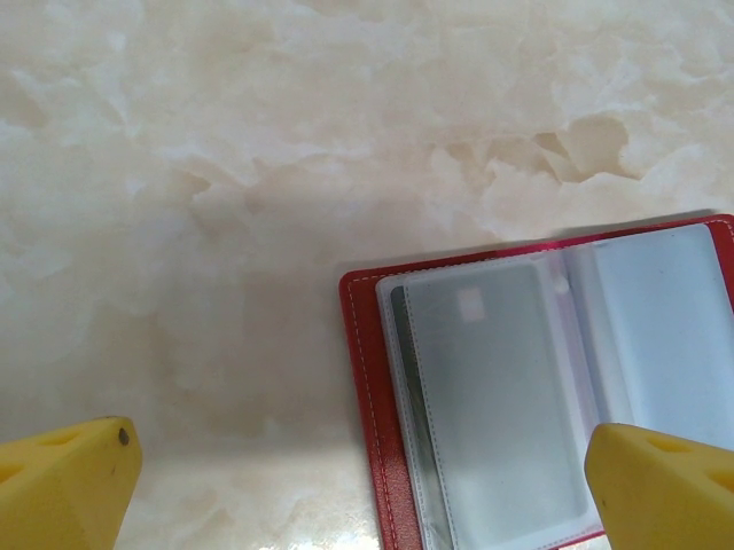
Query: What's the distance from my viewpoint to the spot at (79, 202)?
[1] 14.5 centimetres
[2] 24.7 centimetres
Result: [1]
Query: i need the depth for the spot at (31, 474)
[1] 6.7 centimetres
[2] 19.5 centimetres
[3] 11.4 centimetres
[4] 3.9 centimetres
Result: [1]
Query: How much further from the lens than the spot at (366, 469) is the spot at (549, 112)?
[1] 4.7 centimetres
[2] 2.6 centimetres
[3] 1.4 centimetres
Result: [2]
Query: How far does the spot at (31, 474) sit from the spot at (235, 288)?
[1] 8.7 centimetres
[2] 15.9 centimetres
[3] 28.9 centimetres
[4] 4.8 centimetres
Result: [1]
